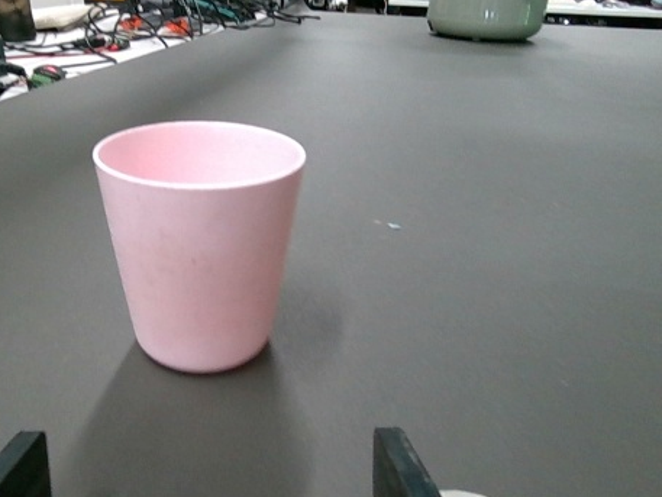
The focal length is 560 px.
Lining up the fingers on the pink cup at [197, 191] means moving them 0.6 centimeters to the left and 8.1 centimeters up.
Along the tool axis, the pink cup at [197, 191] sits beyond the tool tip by 1.6 centimeters.
